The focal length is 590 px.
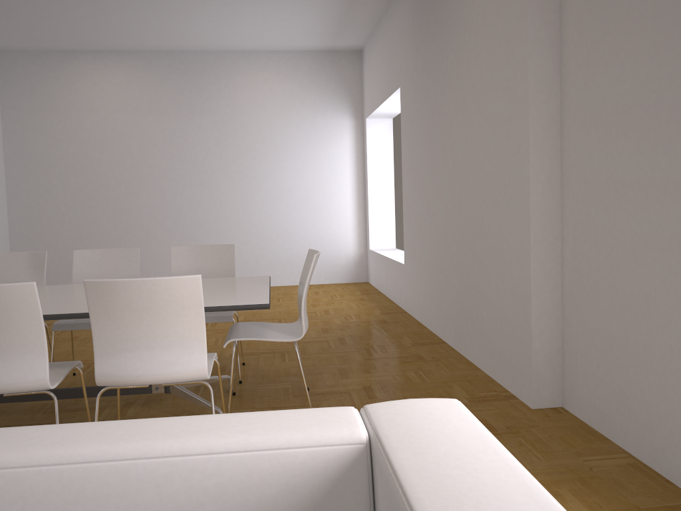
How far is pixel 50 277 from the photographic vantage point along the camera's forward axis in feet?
28.0

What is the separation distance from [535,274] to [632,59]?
123 cm

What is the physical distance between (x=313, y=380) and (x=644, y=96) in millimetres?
2644

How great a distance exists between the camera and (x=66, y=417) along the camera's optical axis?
3474 millimetres

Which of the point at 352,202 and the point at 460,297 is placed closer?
the point at 460,297

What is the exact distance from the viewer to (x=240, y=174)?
877 cm

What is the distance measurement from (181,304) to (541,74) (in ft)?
7.49

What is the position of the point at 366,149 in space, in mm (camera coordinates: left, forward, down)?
(-382, 8803, -1399)

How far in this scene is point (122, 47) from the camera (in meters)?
8.30

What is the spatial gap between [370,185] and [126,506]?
8.06 m

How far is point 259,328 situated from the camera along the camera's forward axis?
355 centimetres

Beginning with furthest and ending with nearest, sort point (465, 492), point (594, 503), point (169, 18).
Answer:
point (169, 18) > point (594, 503) > point (465, 492)

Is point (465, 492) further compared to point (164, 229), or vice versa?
point (164, 229)

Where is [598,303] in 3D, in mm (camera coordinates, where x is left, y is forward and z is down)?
(-1302, 2978, 303)

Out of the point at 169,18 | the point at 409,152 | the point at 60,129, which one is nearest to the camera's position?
the point at 409,152

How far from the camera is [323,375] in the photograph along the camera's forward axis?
4.17m

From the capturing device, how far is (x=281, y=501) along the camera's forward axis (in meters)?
0.87

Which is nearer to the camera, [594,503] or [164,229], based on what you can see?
[594,503]

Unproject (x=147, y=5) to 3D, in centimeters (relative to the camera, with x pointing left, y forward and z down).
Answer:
(217, 663, -267)

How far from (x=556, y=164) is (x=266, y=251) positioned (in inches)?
239

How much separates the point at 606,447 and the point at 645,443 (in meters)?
0.23

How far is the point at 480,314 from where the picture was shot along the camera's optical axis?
4167 millimetres

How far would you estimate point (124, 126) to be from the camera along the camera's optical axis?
8532 millimetres
